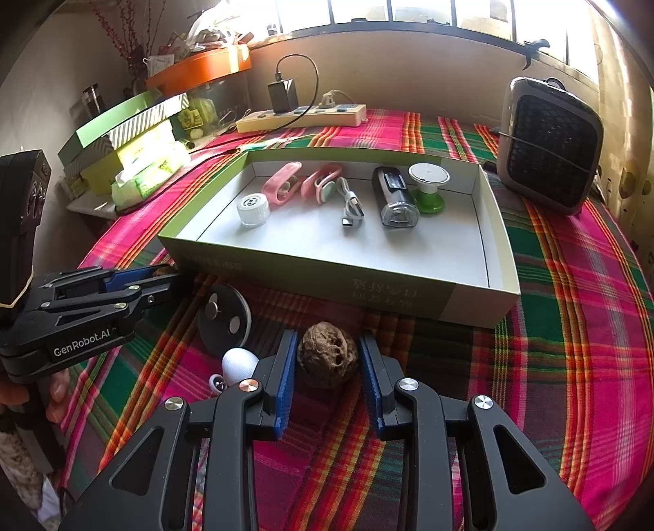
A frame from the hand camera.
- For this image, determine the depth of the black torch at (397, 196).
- 176 mm.
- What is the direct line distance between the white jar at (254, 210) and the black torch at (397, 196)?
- 113 mm.
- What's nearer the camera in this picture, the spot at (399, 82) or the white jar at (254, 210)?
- The white jar at (254, 210).
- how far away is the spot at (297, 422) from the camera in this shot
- 108 mm.
